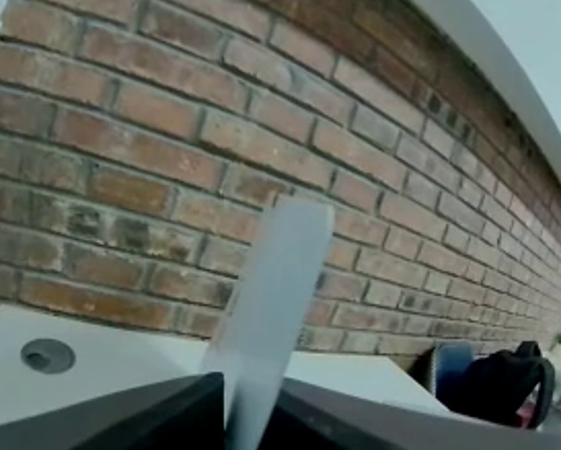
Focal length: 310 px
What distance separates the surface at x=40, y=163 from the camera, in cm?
32.1 cm
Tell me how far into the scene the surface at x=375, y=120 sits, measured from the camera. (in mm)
545 mm
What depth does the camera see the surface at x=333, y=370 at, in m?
0.580 m
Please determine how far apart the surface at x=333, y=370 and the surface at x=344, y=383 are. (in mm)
37 mm
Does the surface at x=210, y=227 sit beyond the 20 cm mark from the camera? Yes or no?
Yes
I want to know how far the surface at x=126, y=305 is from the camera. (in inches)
16.4 in
